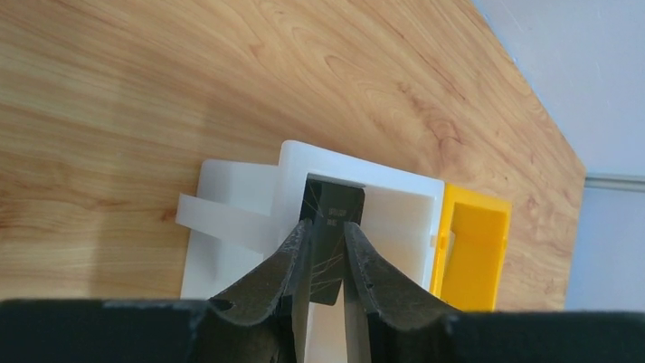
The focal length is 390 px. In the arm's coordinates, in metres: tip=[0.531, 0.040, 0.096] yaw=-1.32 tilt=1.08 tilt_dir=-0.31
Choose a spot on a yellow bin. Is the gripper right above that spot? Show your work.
Yellow bin: at (474, 224)
Where the gripper would land: (215, 209)
Gap right in the image ≈ 0.203 m
Gap up in the image ≈ -0.022 m
Image right, in the arm's axes = (cos(yaw), sin(yaw)) = (cos(-1.32), sin(-1.32)) = (0.248, -0.969)
Image up, in the arm's axes = (-sin(yaw), cos(yaw)) = (0.969, 0.248)
Move = gap right × image right + gap up × image up = 0.203 × (0.248, -0.969) + (-0.022) × (0.969, 0.248) = (0.029, -0.202) m
Target = tip + move = (0.531, 0.040) + (0.029, -0.202) = (0.560, -0.162) m
Length of the move = √(0.029² + (-0.202)²) = 0.204 m
Lined up (within 0.02 m)? 0.204 ≥ 0.02, so no
